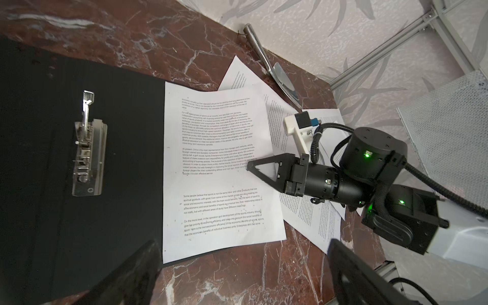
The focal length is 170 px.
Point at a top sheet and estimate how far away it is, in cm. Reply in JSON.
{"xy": [219, 169], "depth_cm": 34.6}
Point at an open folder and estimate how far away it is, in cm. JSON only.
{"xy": [119, 158], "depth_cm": 25.9}
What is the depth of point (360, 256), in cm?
51.9
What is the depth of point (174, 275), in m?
0.253
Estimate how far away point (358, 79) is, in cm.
76.8
